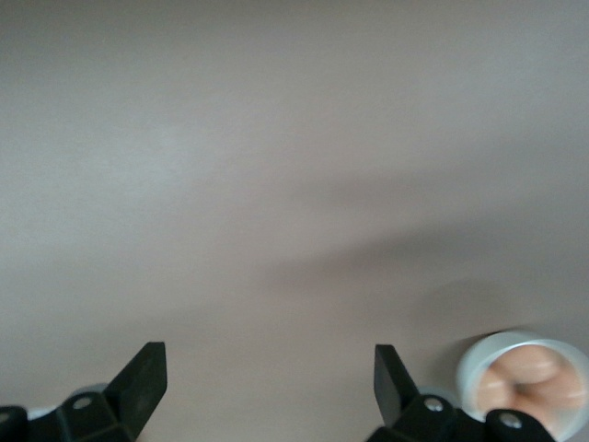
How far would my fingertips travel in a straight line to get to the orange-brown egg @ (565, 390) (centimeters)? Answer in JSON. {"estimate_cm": 33.7}
